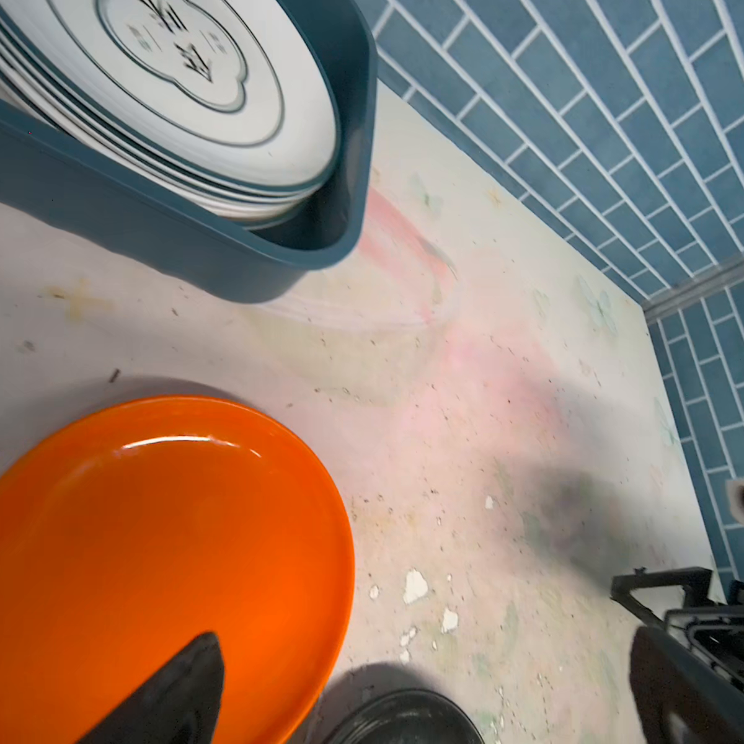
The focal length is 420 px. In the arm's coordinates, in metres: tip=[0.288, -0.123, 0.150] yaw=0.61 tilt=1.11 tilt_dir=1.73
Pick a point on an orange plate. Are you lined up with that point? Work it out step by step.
Orange plate: at (136, 547)
Spot straight below the gripper: (211, 643)
Error right in the image: about -0.039 m
Error up in the image: about 0.033 m
Image right, in the arm's axes = (cos(yaw), sin(yaw)) = (cos(0.61), sin(0.61)) = (0.820, 0.573)
Image up, in the arm's axes = (-sin(yaw), cos(yaw)) = (-0.573, 0.820)
Move = error right * image right + error up * image up = -0.039 * (0.820, 0.573) + 0.033 * (-0.573, 0.820) = (-0.051, 0.005) m
New position = tip + move = (0.288, -0.123) + (-0.051, 0.005) = (0.237, -0.118) m
Distance to move = sqrt((-0.051)^2 + 0.005^2) = 0.051 m
Lined up (within 0.02 m)? 0.051 >= 0.02, so no
